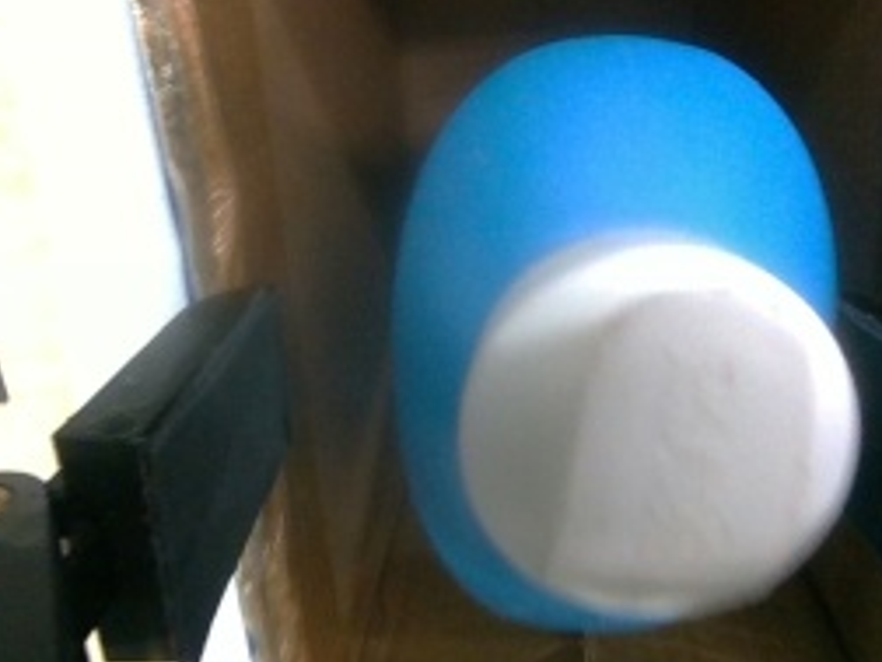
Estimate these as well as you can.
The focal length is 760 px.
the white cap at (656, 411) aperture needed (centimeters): 3.1
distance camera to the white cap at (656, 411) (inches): 2.4
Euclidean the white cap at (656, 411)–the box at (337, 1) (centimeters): 13.0
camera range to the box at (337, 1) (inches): 6.3
